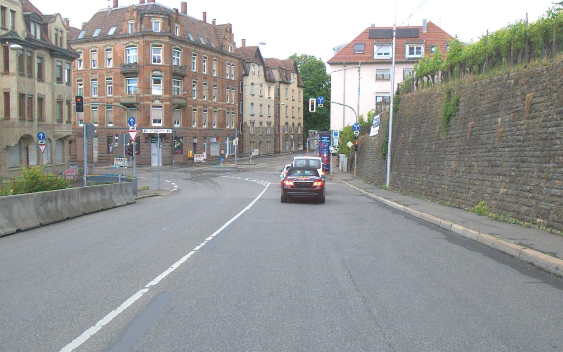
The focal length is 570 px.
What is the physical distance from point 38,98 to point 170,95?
2607 centimetres

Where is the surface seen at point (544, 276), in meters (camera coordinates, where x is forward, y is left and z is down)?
(8.18, -3.79, 1.39)

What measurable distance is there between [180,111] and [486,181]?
61.7 meters

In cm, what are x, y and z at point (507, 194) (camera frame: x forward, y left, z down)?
(1461, -583, 45)

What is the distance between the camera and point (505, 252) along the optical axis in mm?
10625

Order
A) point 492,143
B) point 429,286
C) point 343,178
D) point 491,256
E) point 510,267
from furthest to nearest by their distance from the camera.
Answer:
point 343,178, point 492,143, point 491,256, point 510,267, point 429,286

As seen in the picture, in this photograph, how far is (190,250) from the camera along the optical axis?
10.0 metres

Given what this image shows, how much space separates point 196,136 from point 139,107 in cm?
968

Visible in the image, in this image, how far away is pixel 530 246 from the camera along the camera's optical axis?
9960 millimetres

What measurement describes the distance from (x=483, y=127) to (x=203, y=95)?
65.3 m

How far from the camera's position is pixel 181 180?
162ft

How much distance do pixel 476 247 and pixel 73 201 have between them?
11813mm

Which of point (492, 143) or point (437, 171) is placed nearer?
point (492, 143)

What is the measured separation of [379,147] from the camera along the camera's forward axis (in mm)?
39345

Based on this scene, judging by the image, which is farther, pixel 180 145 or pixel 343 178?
pixel 180 145

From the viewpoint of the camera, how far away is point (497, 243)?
11179 millimetres

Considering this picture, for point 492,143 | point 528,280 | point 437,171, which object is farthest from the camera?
point 437,171

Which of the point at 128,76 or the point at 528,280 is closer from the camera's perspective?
the point at 528,280

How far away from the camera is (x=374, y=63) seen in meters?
70.3

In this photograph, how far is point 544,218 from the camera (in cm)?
1239

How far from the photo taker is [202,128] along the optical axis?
8000cm

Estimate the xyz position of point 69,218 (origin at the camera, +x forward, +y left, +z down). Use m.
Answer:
(16.63, 6.07, 1.16)

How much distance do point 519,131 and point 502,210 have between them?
6.65ft
